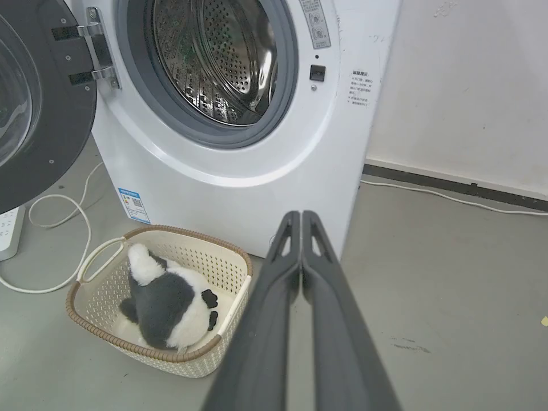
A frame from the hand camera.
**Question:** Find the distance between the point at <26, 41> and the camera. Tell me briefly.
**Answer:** The distance from the camera to the point at <26, 41> is 43.6 centimetres.

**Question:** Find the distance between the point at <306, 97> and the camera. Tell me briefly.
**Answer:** The distance from the camera to the point at <306, 97> is 44.5 centimetres.

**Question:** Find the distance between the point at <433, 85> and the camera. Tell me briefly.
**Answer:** The distance from the camera to the point at <433, 85> is 79.9 centimetres.

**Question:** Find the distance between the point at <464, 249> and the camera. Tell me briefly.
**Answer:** The distance from the camera to the point at <464, 249> is 77.2 centimetres.

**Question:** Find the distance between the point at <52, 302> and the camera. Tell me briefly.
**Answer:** The distance from the camera to the point at <52, 302> is 66.3 centimetres.

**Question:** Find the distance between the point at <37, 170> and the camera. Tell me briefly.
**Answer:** The distance from the camera to the point at <37, 170> is 53.5 centimetres.

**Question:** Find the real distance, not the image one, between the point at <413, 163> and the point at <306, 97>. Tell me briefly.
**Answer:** The real-world distance between the point at <413, 163> and the point at <306, 97> is approximately 69.2 centimetres.

